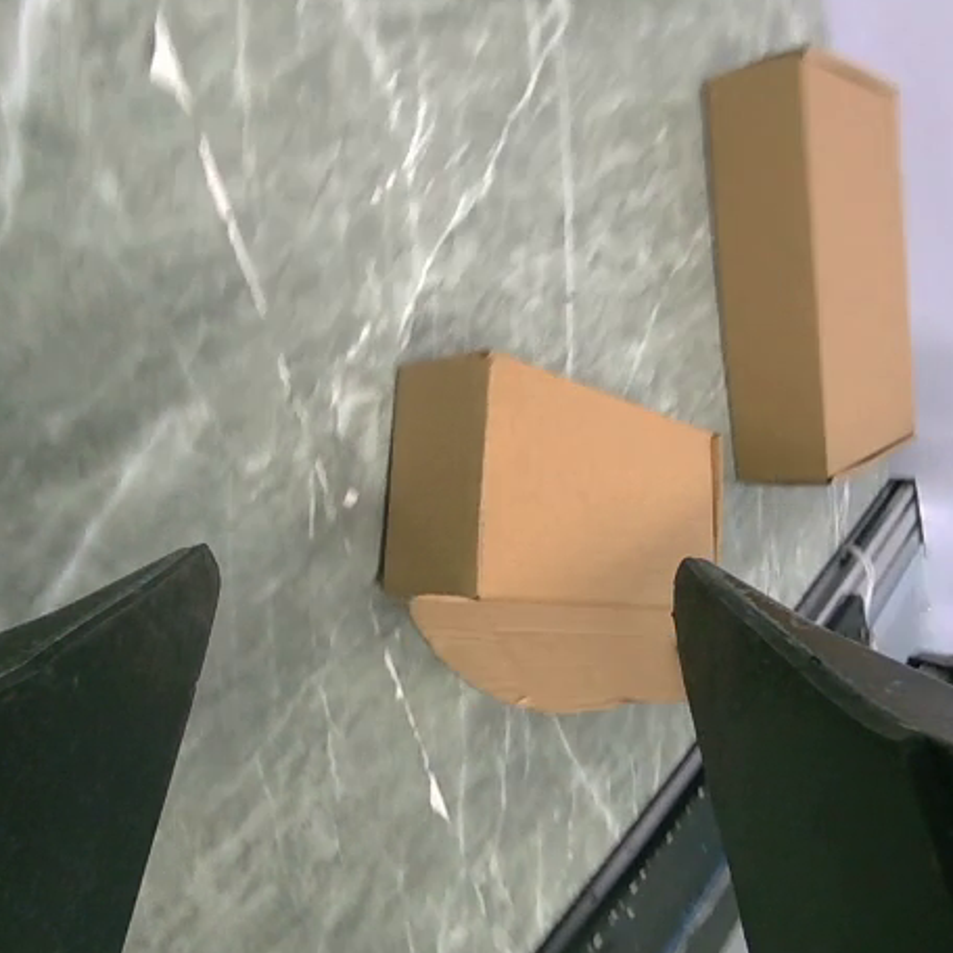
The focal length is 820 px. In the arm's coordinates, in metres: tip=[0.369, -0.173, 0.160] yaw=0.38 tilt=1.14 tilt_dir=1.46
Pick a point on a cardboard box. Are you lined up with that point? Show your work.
Cardboard box: pixel (803, 124)
Where the gripper would land if lowered vertically: (111, 543)
Offset right in the picture: about 0.363 m
Offset up in the picture: about 0.243 m
Picture right, in the arm's axes = (cos(yaw), sin(yaw)) = (cos(0.38), sin(0.38)) = (0.929, 0.371)
Picture up, in the arm's axes = (-sin(yaw), cos(yaw)) = (-0.371, 0.929)
Move = offset right * picture right + offset up * picture up = 0.363 * (0.929, 0.371) + 0.243 * (-0.371, 0.929) = (0.247, 0.360) m
New position = tip + move = (0.369, -0.173) + (0.247, 0.360) = (0.616, 0.187) m
Length of the move = sqrt(0.247^2 + 0.360^2) = 0.437 m
Lined up (within 0.02 m)? 0.437 >= 0.02, so no
